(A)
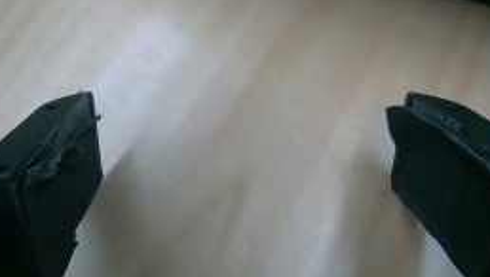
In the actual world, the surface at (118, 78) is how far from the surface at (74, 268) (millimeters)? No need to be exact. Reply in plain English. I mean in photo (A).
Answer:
52 mm or so.
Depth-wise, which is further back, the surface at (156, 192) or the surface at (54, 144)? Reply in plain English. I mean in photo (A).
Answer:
It would be the surface at (156, 192).
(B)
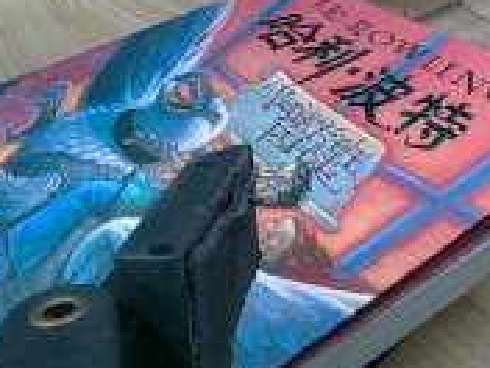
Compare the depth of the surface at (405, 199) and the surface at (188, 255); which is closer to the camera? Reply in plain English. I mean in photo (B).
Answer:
That's the surface at (188, 255).
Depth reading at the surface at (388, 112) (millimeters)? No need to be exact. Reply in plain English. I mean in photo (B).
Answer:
About 187 mm from the camera.
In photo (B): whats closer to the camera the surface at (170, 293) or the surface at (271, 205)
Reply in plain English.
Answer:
I'd say the surface at (170, 293).
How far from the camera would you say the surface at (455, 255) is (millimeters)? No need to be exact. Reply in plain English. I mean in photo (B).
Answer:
Its depth is about 151 mm.
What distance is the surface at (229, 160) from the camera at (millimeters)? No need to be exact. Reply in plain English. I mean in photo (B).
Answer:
Depth: 95 mm.
